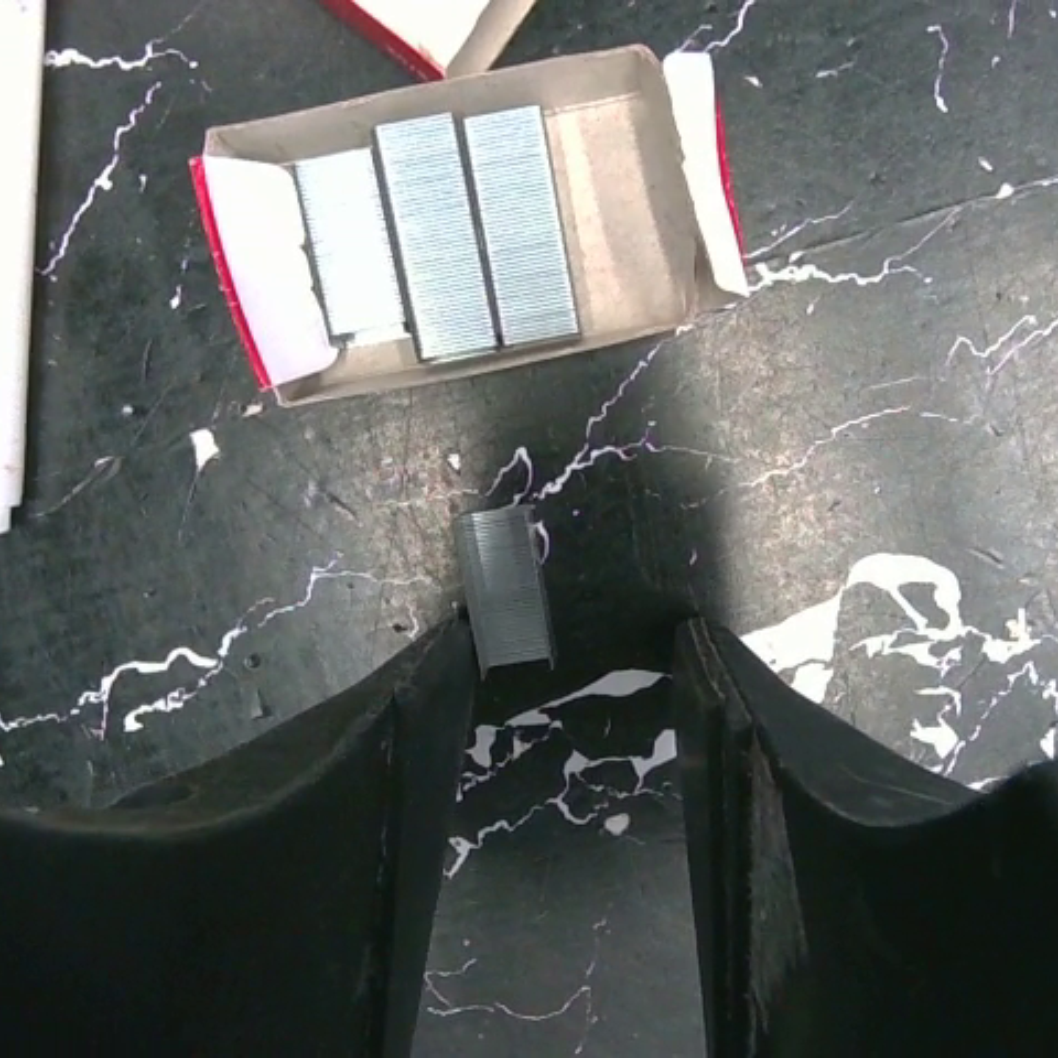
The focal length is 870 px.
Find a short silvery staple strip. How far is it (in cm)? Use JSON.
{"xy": [510, 153], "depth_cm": 13.1}
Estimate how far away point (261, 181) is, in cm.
13.1
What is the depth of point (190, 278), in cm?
14.3
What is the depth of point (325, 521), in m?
0.150
